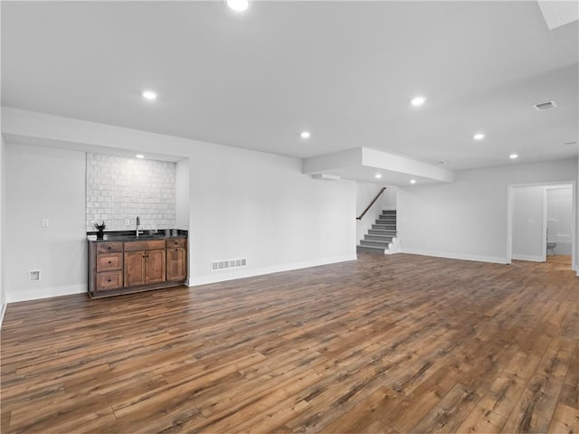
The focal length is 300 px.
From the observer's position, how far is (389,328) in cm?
342

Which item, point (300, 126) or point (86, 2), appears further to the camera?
point (300, 126)

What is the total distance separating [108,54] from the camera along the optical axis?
251cm

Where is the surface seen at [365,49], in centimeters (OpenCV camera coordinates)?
(60, -134, 241)

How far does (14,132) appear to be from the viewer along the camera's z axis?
3820 millimetres

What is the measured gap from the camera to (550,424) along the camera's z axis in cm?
187

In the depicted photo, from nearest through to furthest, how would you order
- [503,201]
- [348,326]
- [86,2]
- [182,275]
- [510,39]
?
[86,2] → [510,39] → [348,326] → [182,275] → [503,201]

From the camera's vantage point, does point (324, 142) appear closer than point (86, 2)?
No

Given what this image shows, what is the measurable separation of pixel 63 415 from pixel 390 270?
628 centimetres

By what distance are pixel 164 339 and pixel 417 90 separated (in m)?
3.73

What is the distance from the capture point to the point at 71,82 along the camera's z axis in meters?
3.05

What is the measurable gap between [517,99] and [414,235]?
700cm

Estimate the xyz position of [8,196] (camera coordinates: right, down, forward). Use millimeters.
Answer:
(-4044, -293, 4332)

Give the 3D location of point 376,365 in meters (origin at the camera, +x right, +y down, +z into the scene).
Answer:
(0.75, 1.28, 2.58)

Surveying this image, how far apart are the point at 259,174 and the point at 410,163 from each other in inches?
141

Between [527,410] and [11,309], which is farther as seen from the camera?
[11,309]

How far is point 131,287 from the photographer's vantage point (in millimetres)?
4938

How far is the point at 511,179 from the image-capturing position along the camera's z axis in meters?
7.91

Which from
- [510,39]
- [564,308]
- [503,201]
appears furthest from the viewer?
[503,201]

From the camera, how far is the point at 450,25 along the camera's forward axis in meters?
2.10

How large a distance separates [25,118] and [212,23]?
133 inches

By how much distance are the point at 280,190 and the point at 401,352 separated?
461cm

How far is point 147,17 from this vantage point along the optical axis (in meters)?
2.04
